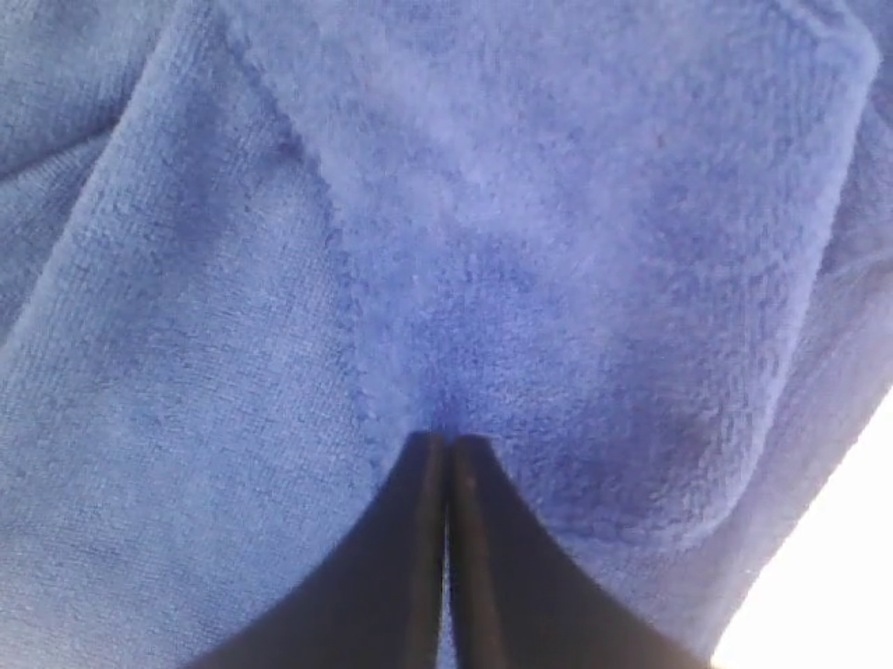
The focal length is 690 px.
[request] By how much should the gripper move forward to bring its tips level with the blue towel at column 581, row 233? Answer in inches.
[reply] 0.9
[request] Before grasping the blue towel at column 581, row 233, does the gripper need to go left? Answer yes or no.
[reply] no
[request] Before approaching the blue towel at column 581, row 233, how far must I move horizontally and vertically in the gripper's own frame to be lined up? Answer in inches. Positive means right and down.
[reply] (1.0, -1.6)
